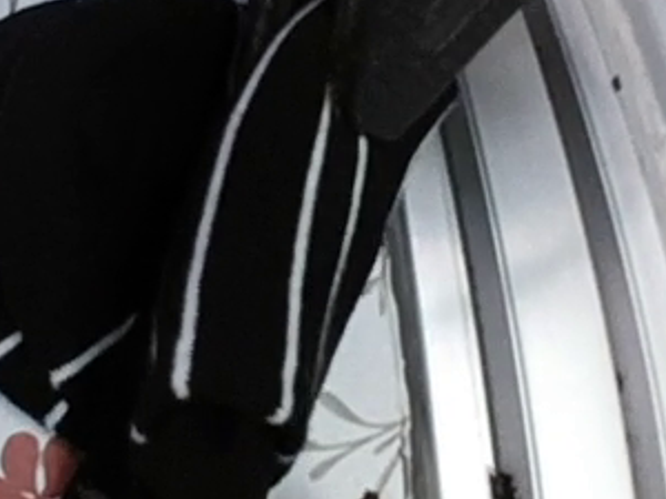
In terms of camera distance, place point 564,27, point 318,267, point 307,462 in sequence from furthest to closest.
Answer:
point 564,27, point 307,462, point 318,267

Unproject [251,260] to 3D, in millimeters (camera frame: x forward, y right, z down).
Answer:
(87, -9, 1)

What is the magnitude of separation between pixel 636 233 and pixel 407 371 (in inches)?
2.31

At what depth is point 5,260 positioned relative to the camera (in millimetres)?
105

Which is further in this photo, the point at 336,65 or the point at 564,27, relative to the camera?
the point at 564,27

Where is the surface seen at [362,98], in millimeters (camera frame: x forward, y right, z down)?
(108, 4, -22)

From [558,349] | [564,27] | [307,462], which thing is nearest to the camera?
[307,462]

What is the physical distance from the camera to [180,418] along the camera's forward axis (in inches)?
3.00

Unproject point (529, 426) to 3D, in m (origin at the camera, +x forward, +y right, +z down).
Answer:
(0.126, 0.034, 0.031)

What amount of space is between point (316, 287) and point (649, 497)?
82mm

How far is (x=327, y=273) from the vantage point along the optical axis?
0.096 meters

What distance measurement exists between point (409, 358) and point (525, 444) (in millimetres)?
25

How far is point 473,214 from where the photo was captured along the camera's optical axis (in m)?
0.140

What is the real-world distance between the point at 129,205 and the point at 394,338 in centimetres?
4.8

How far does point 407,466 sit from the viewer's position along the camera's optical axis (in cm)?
11.8

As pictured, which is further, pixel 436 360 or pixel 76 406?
pixel 436 360

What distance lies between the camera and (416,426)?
12.2 cm

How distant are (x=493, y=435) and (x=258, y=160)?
2.56 inches

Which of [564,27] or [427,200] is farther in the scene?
[564,27]

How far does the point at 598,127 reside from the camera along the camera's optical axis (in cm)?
15.7

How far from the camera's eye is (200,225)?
0.088 metres

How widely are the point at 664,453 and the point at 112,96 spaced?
0.118 m

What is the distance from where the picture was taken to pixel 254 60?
107 mm
